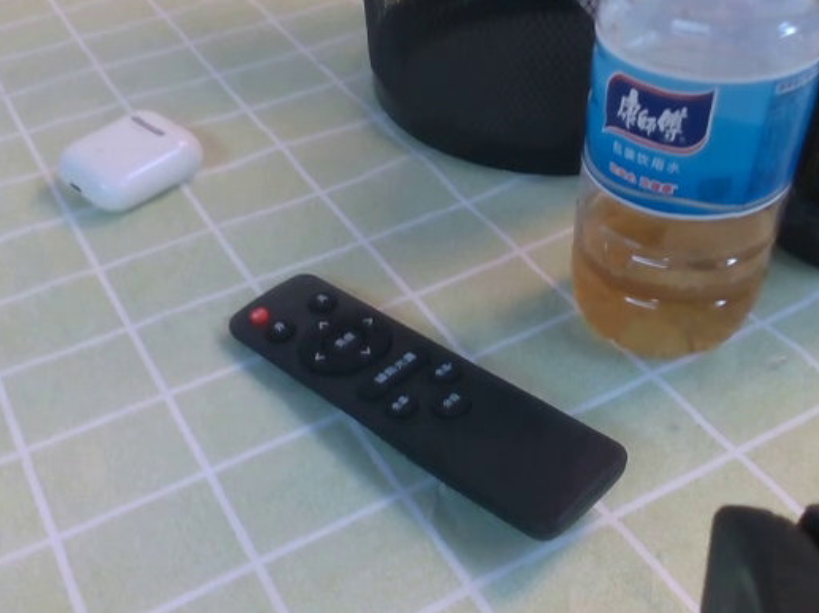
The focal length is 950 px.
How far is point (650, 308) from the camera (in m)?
0.307
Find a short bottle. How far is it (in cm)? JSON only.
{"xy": [708, 68], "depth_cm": 24.7}
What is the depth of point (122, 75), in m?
0.484
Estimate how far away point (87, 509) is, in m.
0.293
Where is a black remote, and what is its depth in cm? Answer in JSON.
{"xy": [521, 458], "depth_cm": 27.5}
